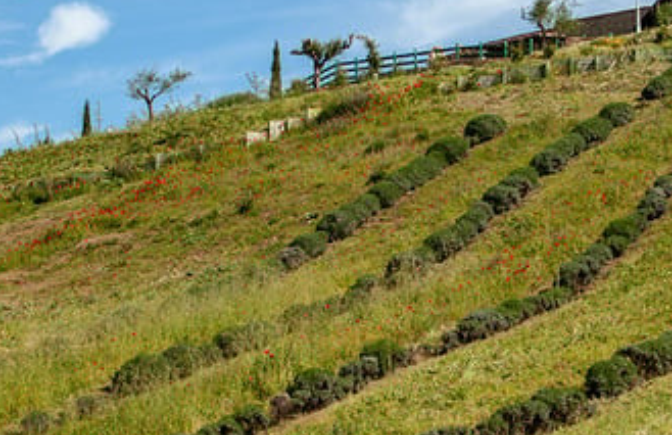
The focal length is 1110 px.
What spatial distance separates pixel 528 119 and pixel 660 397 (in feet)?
74.0

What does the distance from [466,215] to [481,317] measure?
7.62 m

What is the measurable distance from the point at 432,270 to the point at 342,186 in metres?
9.62

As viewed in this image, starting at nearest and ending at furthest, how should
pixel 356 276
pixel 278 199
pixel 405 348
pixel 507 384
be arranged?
pixel 507 384
pixel 405 348
pixel 356 276
pixel 278 199

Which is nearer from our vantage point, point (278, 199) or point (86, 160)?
point (278, 199)

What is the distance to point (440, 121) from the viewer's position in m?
39.1

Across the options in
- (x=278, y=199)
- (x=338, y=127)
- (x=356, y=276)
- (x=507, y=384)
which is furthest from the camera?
(x=338, y=127)

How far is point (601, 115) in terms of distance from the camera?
34.5 m

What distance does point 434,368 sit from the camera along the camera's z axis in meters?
18.5

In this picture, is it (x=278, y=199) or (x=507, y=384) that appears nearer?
(x=507, y=384)

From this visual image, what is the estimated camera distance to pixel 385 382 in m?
18.5

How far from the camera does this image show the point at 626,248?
936 inches

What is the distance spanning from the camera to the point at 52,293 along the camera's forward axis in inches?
1184

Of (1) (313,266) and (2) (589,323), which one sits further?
(1) (313,266)

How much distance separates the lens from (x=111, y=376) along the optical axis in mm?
20728

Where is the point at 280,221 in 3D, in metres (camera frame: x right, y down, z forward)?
(-1.56, 0.11, 32.01)

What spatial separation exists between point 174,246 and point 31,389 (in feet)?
39.7

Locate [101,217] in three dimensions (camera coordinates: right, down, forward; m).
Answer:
(-7.59, -0.01, 36.55)

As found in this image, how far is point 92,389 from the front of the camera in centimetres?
2042

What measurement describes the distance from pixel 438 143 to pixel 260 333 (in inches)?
571

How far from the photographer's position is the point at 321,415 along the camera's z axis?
17.4 metres

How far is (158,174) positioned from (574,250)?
2129 cm

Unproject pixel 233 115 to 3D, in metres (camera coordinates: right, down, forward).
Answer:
(-4.59, -4.62, 50.53)
